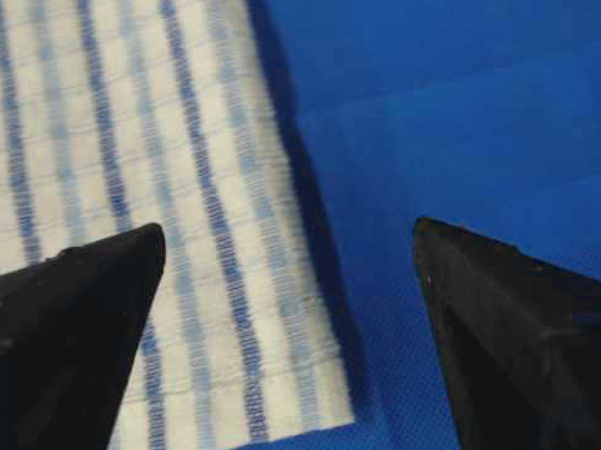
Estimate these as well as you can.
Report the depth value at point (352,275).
210 mm

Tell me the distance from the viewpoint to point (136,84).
224 mm

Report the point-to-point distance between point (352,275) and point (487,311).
101 mm

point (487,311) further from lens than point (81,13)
no

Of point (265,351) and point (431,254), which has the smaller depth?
point (431,254)

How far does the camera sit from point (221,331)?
209 mm

